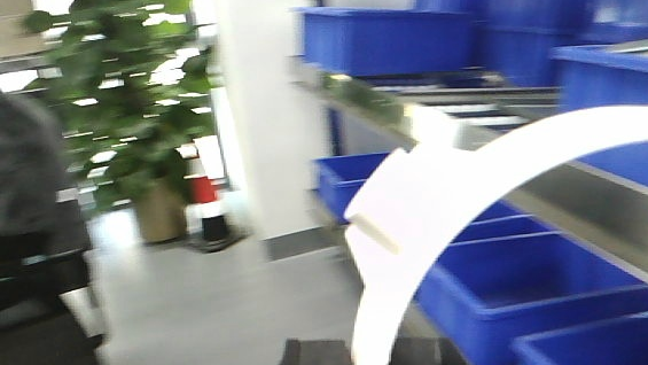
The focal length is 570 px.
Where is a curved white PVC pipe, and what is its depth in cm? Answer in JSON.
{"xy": [424, 211], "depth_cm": 11.4}
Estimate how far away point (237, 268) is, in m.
2.752
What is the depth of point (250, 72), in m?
2.444
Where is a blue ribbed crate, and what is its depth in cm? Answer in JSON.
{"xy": [356, 41], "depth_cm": 168.2}
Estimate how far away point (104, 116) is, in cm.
241.2
